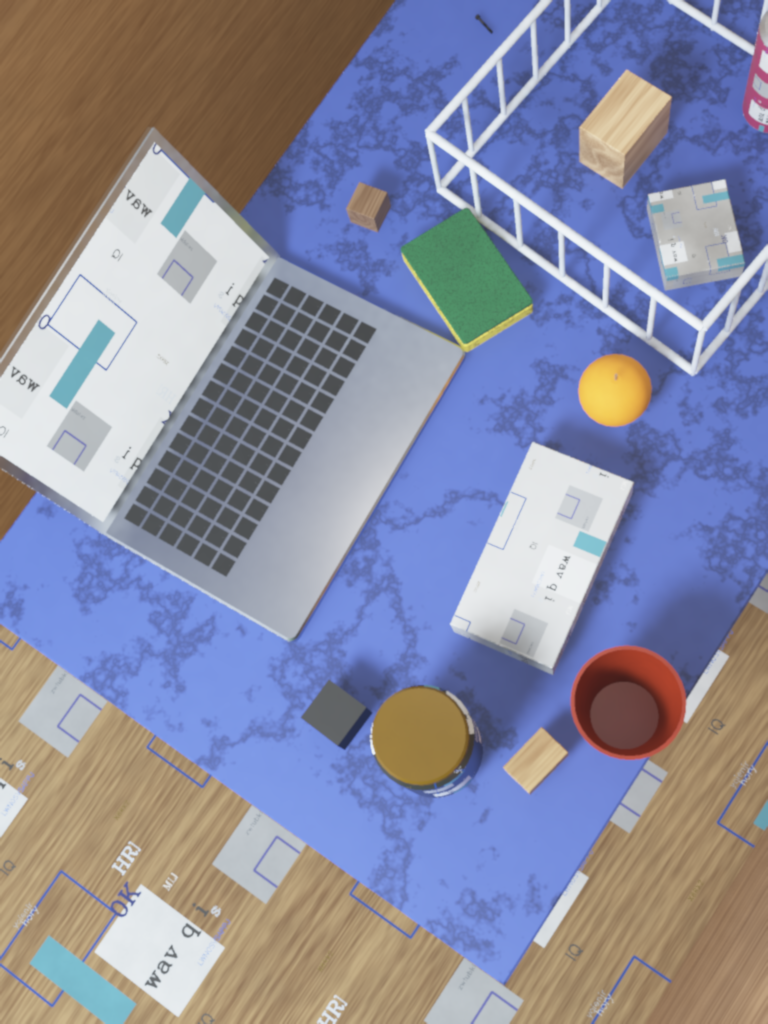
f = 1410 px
How far does the camera sit from the block near (536, 760)?
The camera is 1.15 m from the block near (536, 760).

How far off is pixel (703, 769) from whoever took this picture?
1.91 m, roughly.

Find the depth of the cube near (368, 207).
Roughly 1.30 m.

